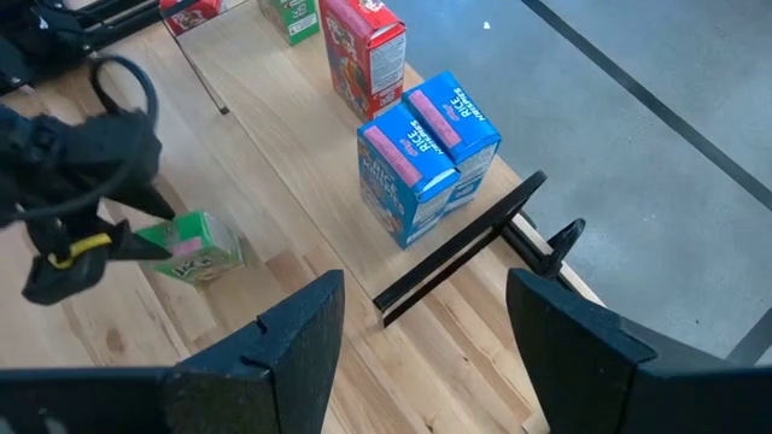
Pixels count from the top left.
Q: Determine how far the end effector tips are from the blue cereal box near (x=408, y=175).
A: 16.1 cm
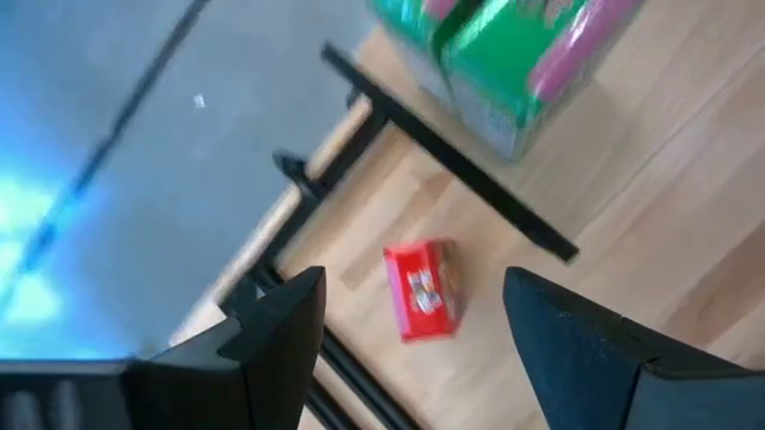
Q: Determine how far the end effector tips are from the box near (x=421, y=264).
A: 17.8 cm
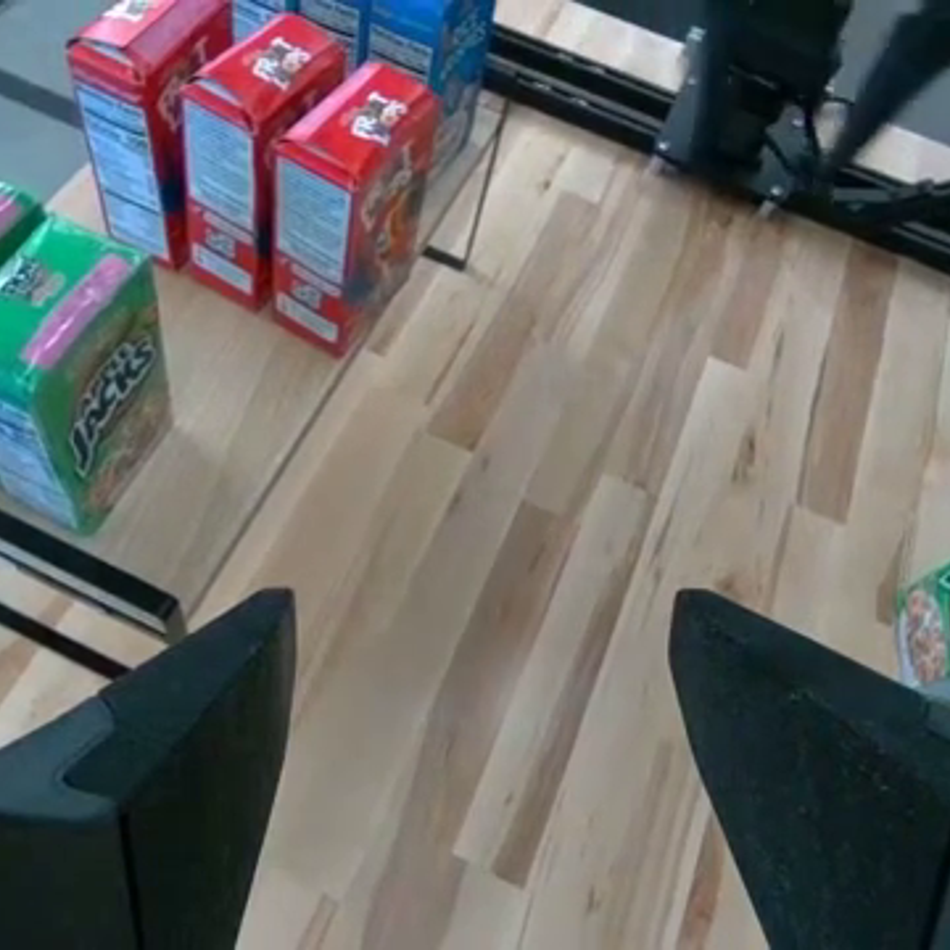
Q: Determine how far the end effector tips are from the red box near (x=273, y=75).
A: 32.7 cm
